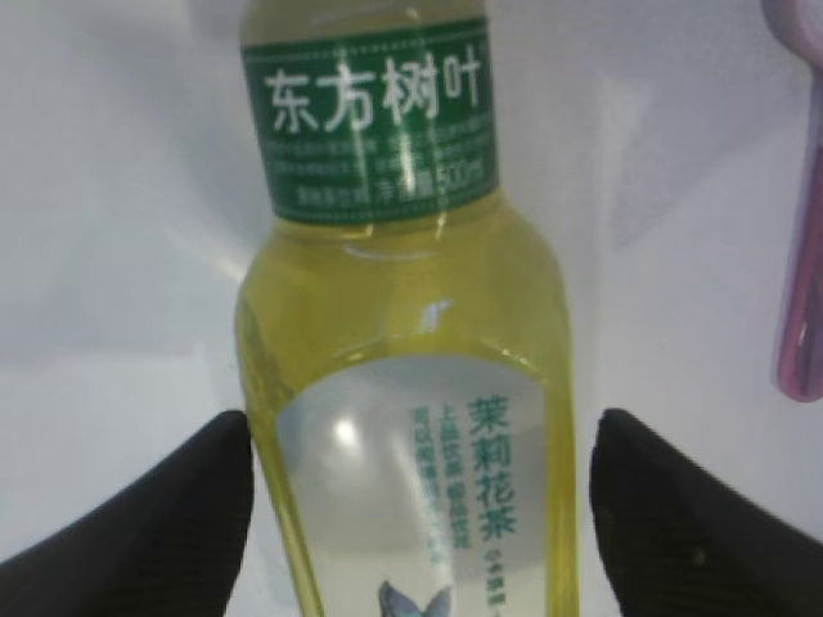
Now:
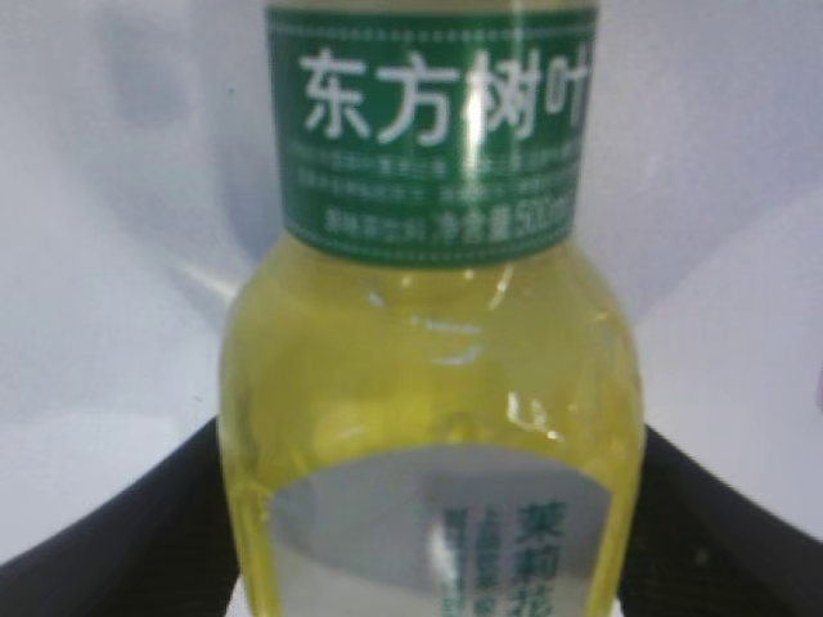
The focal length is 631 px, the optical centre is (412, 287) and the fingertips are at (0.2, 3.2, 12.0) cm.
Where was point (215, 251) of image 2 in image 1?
[227, 239]
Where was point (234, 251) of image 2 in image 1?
[240, 244]
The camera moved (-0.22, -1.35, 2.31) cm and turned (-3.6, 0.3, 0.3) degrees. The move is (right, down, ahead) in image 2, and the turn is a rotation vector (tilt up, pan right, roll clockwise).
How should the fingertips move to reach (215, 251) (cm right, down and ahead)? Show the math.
Same point in image 1: (227, 239)
Lens distortion: small
Corrected for the turn = (227, 239) rotated by (3.6, -0.3, -0.3) degrees = (222, 200)
Shift in y = 200 - 251 = -51 px
Pixels from centre = 200 - 287 = -87 px
Depth = (focal length × move down - pixels from centre × move ahead) / shift = (631 × (-1.35) - (-87) × 2.31) / (-51) = (-851.85 - (-200.97)) / (-51) = -650.88 / (-51) = 12.8 cm
Right of the camera = (x - centre x) × depth / focal length = (215 - 412) × 12.8 / 631 = -4.0 cm
Down from the camera = (y - centre y) × depth / focal length = (251 - 287) × 12.8 / 631 = -0.7 cm
From the fingertips = (right, down, depth) - fingertips = (-4.0, -0.7, 12.8) - (0.2, 3.2, 12.0) = (-4.2, -3.9, 0.8) cm
Between the fingers? no
